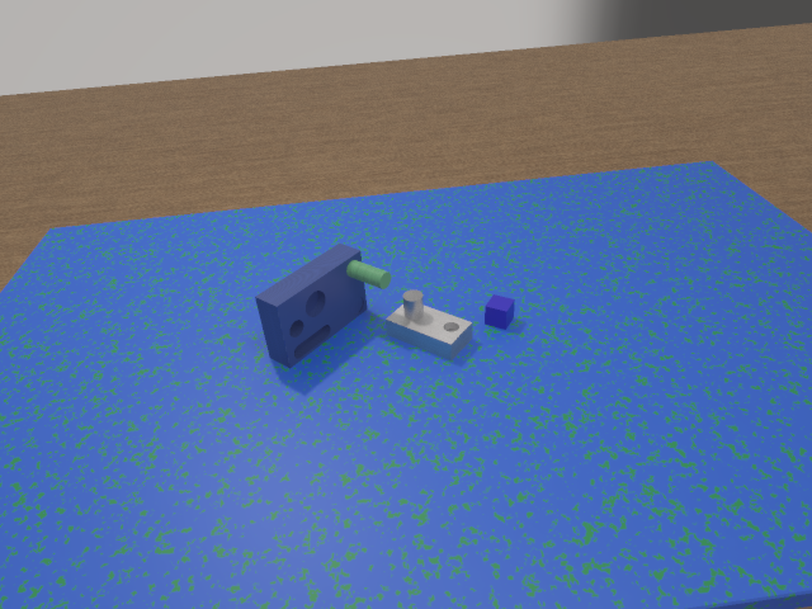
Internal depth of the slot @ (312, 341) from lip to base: 16 mm
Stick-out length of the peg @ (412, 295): 35 mm
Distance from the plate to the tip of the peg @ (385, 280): 66 mm
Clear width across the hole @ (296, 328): 28 mm
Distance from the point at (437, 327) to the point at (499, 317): 103 mm
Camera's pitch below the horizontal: 35°
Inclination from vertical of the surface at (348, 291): 0°
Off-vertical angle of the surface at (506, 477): 90°
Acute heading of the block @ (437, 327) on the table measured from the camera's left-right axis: 35°
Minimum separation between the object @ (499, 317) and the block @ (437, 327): 41 mm
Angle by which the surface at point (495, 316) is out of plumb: 1°
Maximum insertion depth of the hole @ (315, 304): 15 mm
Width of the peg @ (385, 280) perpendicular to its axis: 27 mm
